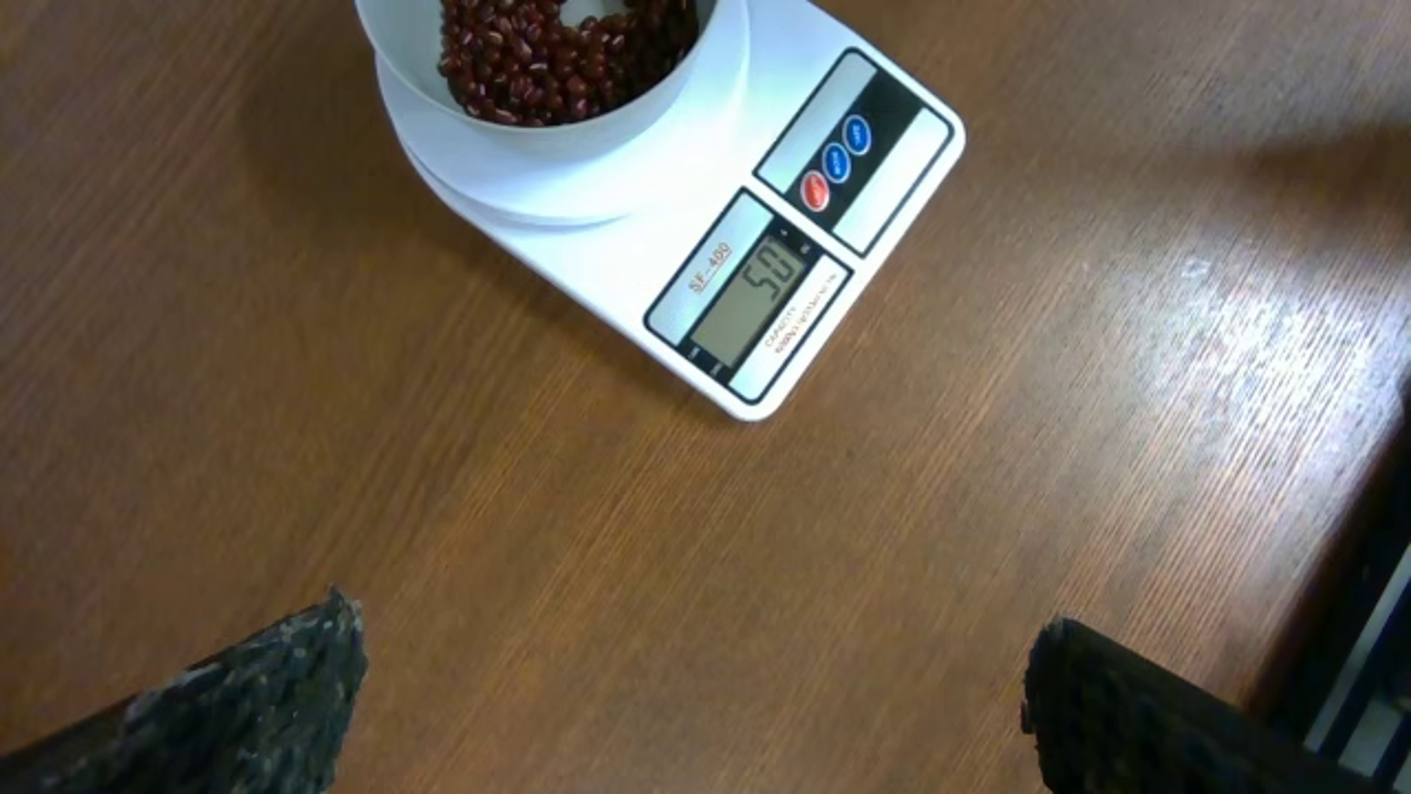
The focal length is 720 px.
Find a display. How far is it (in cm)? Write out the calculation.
Pixel: (772, 274)
Opposite edges: (710, 352), (790, 249)
Span in the image = sqrt((790 - 710)**2 + (352 - 249)**2) = 130 px
True span ~ 5.2 cm
Depth = focal length * true span / span in the image = 720 * 5.2 / 130 = 28.8 cm
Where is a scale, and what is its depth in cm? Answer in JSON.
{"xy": [717, 232], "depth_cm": 28.0}
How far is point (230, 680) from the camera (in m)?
0.071
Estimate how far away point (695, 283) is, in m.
0.279
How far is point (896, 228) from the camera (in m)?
0.287
